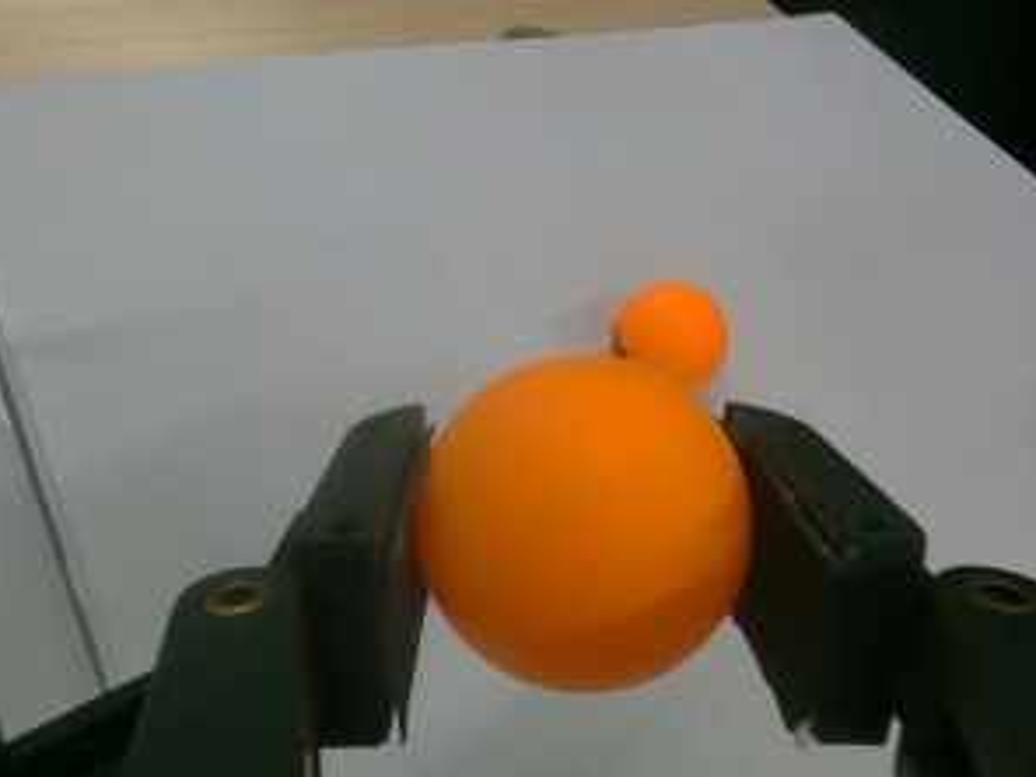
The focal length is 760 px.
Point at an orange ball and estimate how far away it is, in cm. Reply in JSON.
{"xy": [673, 323], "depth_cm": 24.8}
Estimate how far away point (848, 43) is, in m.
0.510
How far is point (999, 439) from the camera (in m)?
0.317
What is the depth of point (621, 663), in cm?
7.6
